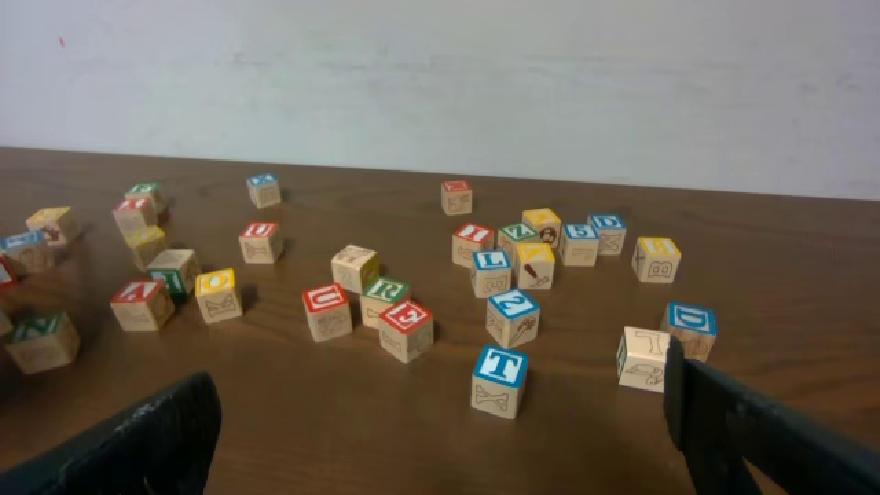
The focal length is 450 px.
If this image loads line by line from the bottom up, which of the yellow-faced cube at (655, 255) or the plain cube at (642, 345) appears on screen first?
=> the plain cube
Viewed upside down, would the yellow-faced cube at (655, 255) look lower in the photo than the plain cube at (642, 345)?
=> yes
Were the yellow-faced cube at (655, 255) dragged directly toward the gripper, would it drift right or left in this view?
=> left
